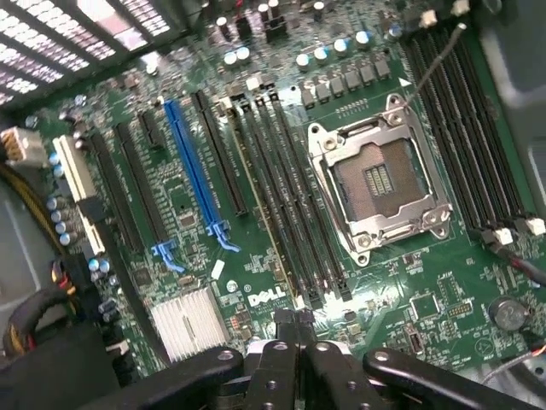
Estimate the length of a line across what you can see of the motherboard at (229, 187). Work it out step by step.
True size ≈ 33.6 cm
Edges: (50, 191), (526, 182)
Size in the image = sqrt((526 - 50)^2 + (191 - 182)^2) = 476 px
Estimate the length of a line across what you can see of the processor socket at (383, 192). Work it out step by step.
True size ≈ 8.2 cm
Edges: (358, 122), (400, 238)
Size in the image = sqrt((400 - 358)^2 + (238 - 122)^2) = 123 px
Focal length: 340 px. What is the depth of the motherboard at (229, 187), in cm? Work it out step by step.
Depth = focal length * true size / size in the image = 340 * 33.6 / 476 = 24.0 cm
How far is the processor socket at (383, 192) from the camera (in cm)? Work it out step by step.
Depth = focal length * true size / size in the image = 340 * 8.2 / 123 = 22.7 cm
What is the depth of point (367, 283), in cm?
23.2
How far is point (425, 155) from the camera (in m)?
0.224
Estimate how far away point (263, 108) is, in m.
0.229
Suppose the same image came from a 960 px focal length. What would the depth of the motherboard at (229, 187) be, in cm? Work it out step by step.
Depth = focal length * true size / size in the image = 960 * 33.6 / 476 = 67.8 cm
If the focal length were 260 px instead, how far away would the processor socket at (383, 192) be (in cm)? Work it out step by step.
Depth = focal length * true size / size in the image = 260 * 8.2 / 123 = 17.3 cm
